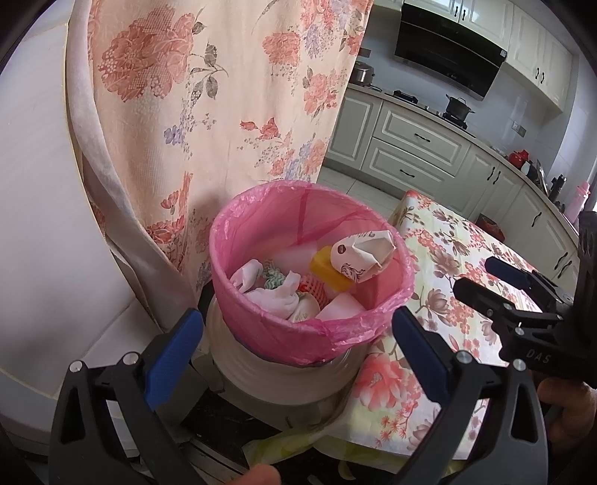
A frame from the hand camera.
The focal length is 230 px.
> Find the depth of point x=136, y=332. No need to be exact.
235 mm
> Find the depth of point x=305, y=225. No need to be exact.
391 mm
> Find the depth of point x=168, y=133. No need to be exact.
175 mm
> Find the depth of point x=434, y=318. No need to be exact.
298 mm
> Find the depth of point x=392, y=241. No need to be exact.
277 mm
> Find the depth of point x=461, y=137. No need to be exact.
1237 mm
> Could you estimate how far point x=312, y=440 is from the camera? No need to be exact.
201 mm
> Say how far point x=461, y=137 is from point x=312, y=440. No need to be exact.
1888 mm
